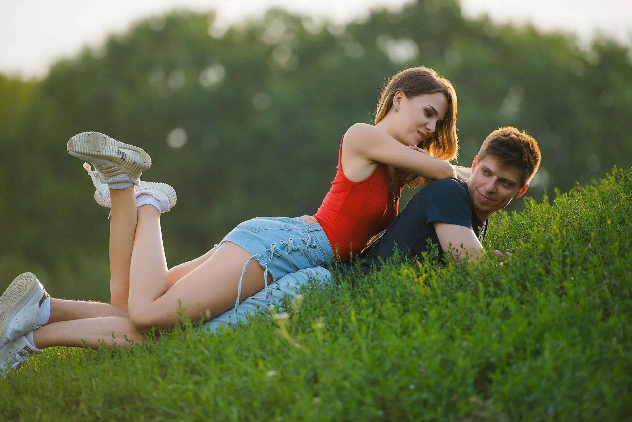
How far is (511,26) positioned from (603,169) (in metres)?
12.0

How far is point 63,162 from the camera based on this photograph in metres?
59.7

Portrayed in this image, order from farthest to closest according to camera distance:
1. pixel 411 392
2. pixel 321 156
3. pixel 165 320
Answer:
pixel 321 156
pixel 165 320
pixel 411 392

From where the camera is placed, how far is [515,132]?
9523mm

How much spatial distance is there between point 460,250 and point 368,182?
1513mm

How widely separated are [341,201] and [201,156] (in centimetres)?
5120

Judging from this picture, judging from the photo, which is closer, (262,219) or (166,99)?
(262,219)

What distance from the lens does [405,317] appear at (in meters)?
6.87

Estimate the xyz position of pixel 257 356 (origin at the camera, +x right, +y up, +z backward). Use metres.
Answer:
(-0.34, -0.83, -6.60)

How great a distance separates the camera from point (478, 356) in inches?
224

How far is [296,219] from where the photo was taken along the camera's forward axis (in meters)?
9.87

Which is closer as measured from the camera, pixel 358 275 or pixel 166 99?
pixel 358 275

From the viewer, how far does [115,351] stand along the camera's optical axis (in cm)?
840

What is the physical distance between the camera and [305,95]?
2351 inches

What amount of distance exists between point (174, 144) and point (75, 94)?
5752 mm

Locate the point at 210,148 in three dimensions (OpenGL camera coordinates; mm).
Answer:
(-5598, 3318, -61156)

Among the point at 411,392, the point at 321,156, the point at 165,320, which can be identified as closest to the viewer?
the point at 411,392

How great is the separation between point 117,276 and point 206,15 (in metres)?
58.3

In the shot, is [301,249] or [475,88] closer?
[301,249]

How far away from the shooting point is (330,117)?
57.3m

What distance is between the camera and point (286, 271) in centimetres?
931

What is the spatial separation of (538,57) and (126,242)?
162ft

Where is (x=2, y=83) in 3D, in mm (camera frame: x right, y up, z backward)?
(-17064, 6933, -62812)
